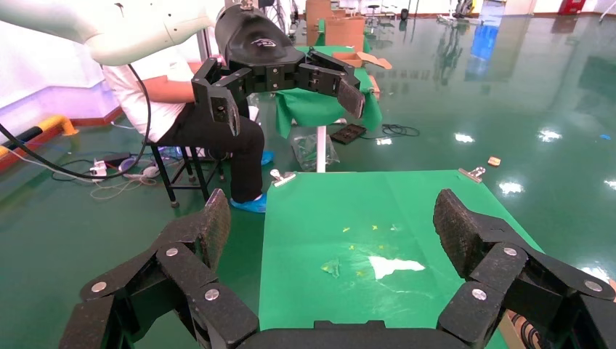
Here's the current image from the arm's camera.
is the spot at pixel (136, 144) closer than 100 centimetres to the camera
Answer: no
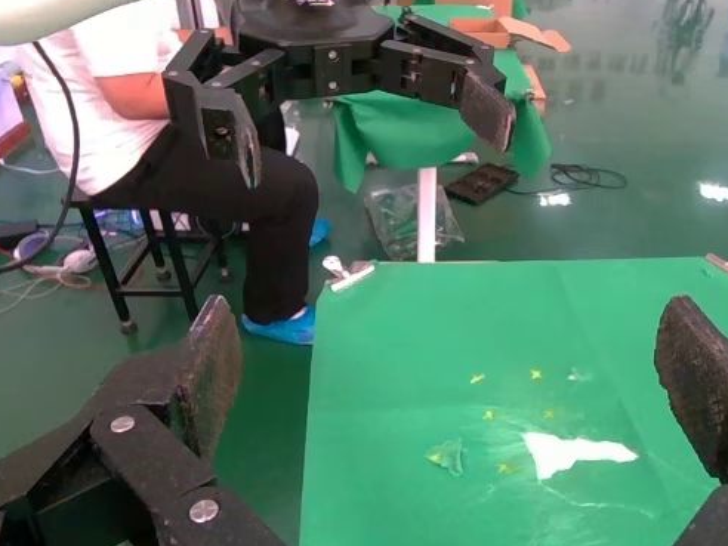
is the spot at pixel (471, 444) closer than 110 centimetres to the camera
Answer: yes
